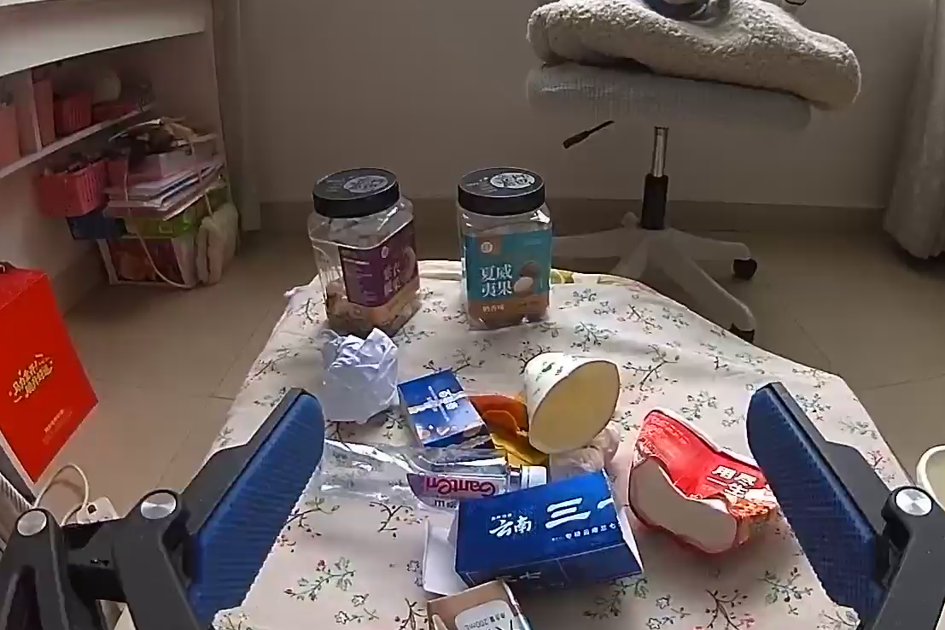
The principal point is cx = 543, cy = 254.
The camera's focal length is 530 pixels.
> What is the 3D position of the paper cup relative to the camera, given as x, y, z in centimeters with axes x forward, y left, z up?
(37.8, -2.7, -10.7)
